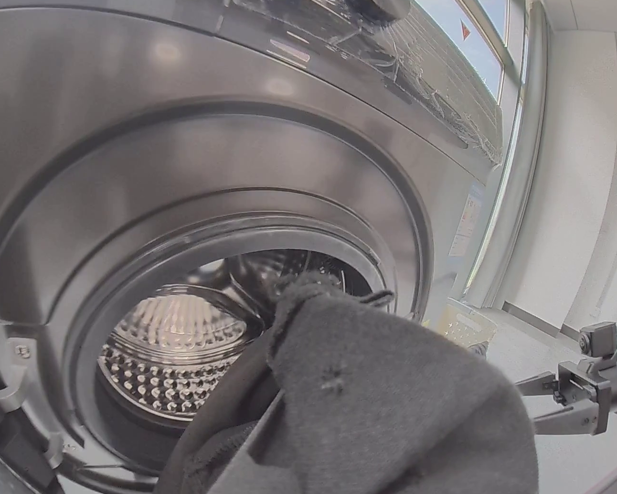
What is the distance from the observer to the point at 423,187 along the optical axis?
0.222 metres

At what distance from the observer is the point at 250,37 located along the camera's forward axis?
10.4 cm

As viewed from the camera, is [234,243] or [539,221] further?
[539,221]

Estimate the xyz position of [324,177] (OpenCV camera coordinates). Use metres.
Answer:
(0.011, -0.049, 0.170)

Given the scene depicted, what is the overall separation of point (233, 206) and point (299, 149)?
0.180ft

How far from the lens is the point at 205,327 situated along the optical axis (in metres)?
0.475

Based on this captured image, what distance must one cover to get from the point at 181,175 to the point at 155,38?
0.236 ft

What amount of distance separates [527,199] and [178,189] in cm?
241.3

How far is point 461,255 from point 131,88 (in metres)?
0.401

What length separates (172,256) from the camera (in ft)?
0.435

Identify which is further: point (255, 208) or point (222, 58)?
point (255, 208)

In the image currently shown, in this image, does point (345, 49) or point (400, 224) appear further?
point (400, 224)

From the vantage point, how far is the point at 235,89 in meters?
0.114

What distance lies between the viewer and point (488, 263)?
1732mm

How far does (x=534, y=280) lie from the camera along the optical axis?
1.615m

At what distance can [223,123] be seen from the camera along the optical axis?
0.399 feet

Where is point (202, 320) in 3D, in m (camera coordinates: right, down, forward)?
(-0.216, 0.150, 0.473)
